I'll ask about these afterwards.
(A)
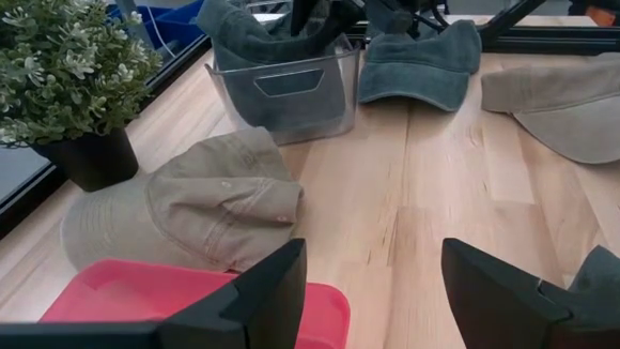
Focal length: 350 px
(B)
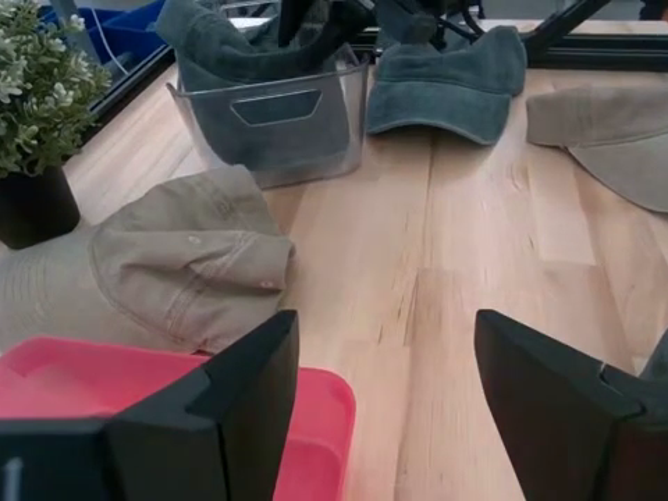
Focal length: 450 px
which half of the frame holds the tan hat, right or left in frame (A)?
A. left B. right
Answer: B.
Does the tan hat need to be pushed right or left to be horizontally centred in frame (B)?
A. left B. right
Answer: A.
